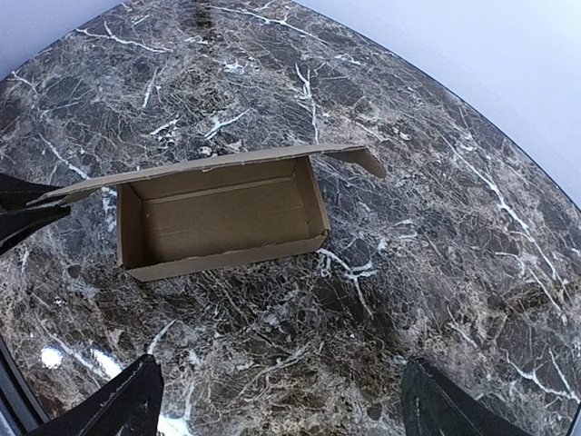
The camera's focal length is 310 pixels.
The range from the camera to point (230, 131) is 36.4 cm.
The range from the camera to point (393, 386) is 25.4 cm.
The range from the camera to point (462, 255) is 31.7 cm.
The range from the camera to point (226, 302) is 27.9 cm.
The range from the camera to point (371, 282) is 29.7 cm.
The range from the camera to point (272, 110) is 38.4 cm.
